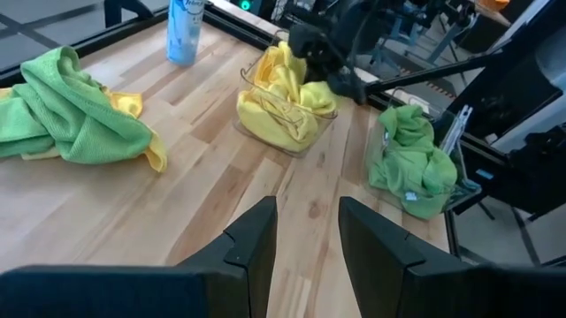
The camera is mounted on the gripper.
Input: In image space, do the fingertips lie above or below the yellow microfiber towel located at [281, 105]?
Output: Below.
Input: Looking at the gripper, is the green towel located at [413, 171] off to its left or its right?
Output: Right.
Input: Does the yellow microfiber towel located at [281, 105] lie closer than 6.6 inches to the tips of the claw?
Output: No.
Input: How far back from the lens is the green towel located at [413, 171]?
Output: About 19.1 inches.
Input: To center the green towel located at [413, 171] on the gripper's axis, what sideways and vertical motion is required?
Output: Right by 8.2 inches / down by 5.0 inches.
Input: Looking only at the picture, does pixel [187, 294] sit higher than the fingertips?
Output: No.
